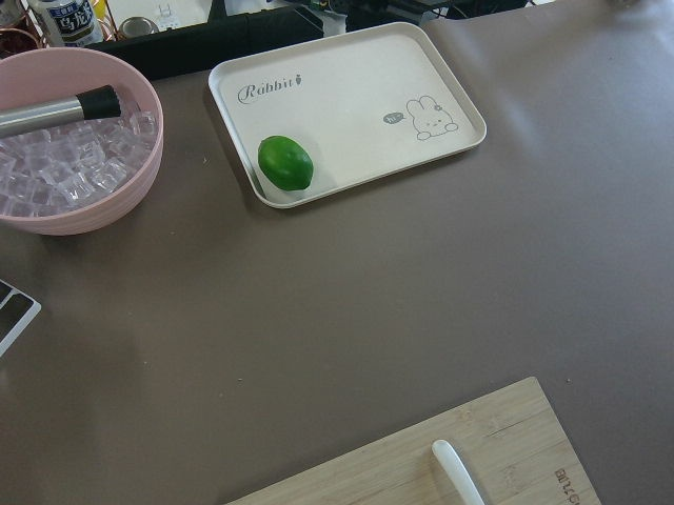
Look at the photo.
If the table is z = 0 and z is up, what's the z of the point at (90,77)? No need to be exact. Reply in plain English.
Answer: Its height is 3 in.
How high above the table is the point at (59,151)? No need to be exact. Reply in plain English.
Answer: Its height is 3 in.
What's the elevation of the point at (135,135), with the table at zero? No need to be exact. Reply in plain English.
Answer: It's 3 in up.
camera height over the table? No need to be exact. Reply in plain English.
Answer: It's 19 in up.
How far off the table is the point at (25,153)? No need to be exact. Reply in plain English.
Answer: Its height is 3 in.
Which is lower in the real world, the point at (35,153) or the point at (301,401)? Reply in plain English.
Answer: It's the point at (301,401).
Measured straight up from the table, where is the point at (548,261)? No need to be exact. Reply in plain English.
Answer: It's 0 in up.
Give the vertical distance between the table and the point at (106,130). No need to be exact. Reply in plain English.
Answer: It's 3 in up.
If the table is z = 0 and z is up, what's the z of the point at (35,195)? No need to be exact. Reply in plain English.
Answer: Its height is 3 in.
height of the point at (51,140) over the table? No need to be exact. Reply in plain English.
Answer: It's 3 in up.
